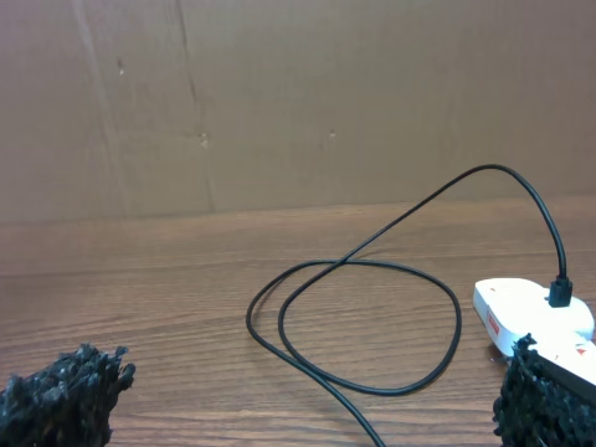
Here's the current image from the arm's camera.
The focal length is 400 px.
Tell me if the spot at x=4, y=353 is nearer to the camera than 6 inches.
no
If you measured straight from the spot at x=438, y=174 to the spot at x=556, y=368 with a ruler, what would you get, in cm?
~56.5 centimetres
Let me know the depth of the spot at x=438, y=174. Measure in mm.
~609 millimetres
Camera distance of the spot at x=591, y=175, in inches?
~23.5 inches
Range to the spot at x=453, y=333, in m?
~0.357 metres
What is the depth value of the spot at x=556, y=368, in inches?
~3.1 inches
